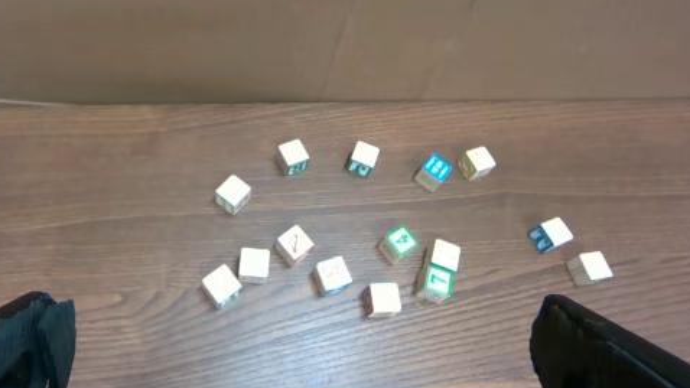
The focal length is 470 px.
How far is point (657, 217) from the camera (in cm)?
63.8
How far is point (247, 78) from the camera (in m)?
0.629
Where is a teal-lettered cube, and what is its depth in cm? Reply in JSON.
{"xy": [400, 241], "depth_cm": 54.2}
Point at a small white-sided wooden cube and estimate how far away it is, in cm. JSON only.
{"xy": [589, 269], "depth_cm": 55.2}
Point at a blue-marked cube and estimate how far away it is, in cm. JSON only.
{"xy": [550, 234], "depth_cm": 57.0}
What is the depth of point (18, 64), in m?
0.594
